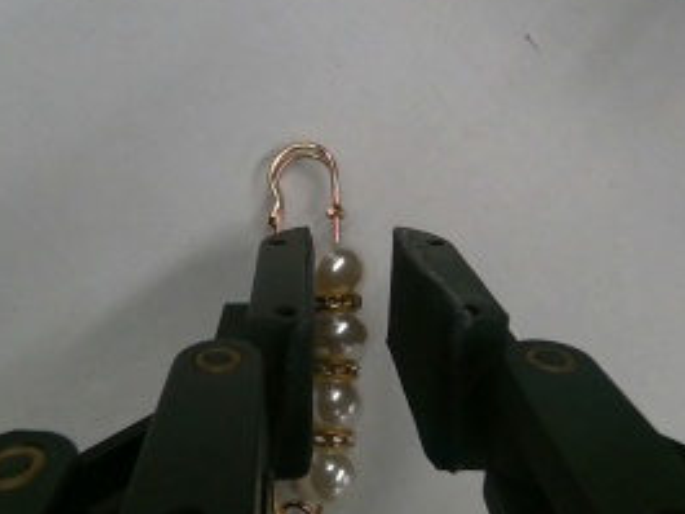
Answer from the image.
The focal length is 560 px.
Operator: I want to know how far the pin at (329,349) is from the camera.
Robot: 9.8 centimetres.
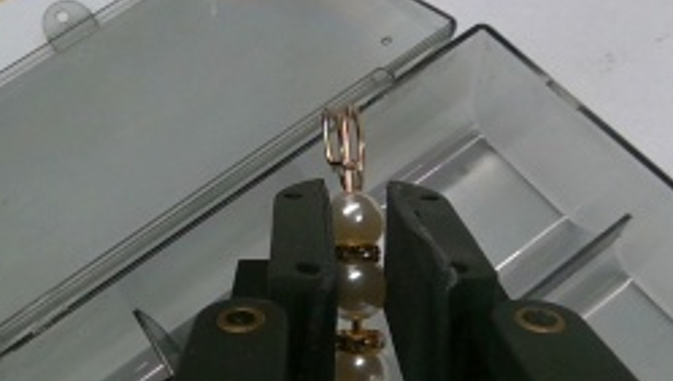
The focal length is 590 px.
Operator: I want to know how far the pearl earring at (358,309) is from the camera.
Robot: 10.5 centimetres.
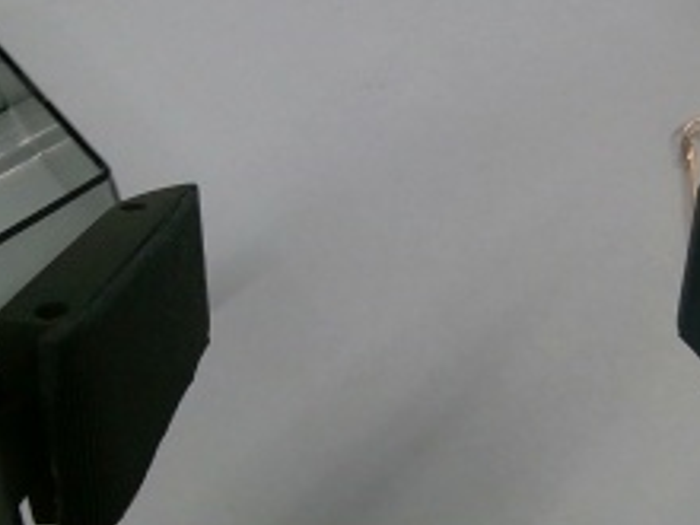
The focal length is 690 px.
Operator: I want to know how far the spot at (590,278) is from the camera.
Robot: 18.6 centimetres.
